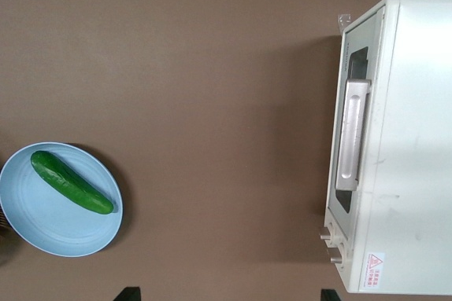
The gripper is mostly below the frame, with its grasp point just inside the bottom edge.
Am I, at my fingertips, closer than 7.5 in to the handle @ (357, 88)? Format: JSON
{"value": false}
